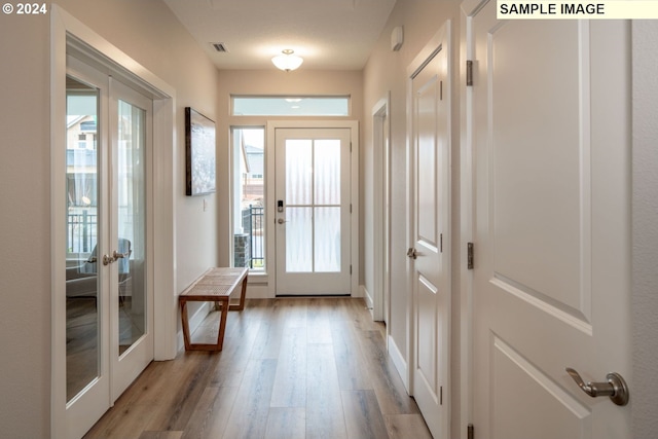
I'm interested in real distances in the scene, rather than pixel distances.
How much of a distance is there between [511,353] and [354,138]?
4.24 meters

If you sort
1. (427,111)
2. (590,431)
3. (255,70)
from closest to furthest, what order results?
(590,431) < (427,111) < (255,70)

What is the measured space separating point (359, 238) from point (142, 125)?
295 cm

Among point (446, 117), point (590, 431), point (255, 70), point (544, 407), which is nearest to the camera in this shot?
point (590, 431)

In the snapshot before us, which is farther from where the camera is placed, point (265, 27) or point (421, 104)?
point (265, 27)

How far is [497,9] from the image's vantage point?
1492 mm

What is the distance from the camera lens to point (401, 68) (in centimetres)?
317

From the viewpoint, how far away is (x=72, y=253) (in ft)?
7.58

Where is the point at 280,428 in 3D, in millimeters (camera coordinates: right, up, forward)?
(-264, -1126, 2438)

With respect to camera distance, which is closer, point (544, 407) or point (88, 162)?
point (544, 407)

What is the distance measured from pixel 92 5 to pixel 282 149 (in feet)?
10.8

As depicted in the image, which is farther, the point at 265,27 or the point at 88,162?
the point at 265,27

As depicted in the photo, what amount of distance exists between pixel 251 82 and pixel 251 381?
140 inches

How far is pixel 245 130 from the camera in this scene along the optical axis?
5.52 meters

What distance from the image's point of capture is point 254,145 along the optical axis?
219 inches

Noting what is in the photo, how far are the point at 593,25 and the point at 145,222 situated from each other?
308cm

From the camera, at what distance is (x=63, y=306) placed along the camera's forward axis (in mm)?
1980

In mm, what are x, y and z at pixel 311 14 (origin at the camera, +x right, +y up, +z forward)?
(-143, 1623, 3582)

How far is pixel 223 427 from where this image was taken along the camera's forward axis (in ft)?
8.04

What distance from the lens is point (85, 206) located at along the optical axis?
8.00 ft

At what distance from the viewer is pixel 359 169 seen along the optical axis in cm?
546

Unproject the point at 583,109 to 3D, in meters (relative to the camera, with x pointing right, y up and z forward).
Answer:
(0.59, 0.25, 1.04)

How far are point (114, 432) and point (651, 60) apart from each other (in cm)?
274
